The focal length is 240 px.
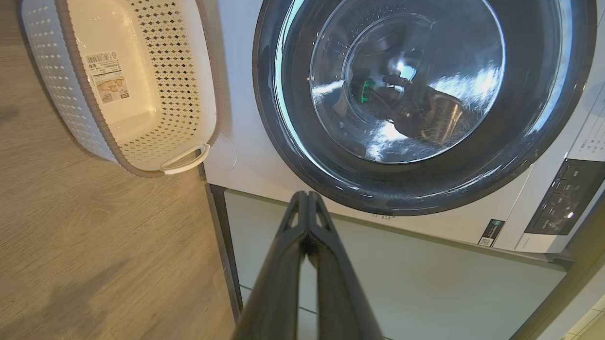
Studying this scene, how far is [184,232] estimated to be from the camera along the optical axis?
0.666m

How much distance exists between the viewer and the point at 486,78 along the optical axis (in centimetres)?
35.6

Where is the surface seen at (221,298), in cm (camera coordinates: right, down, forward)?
(-30.9, 49.2, 92.3)

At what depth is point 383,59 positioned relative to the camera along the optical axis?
41.2 cm

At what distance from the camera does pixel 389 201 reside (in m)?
0.451

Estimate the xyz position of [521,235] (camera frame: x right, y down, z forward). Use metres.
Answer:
(0.406, 0.122, 0.429)

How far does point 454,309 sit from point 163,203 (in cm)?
74.7

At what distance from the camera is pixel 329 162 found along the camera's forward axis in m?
0.473

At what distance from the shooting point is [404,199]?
0.442m

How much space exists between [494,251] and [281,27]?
587 mm

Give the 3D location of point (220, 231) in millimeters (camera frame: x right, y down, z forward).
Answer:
(-274, 207, 807)

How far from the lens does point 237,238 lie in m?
0.743

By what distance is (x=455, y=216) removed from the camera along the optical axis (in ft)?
1.519

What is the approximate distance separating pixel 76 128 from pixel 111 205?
176 mm

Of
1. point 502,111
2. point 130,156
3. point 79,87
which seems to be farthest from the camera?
point 130,156

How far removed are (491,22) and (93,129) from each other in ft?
1.922

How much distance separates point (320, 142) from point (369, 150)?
0.097 m

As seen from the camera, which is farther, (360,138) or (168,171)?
(360,138)

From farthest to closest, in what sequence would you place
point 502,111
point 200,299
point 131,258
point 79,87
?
point 200,299
point 131,258
point 502,111
point 79,87

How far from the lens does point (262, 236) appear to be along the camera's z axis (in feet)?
2.284

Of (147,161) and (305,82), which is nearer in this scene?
(147,161)

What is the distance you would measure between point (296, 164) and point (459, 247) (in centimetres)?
37.7
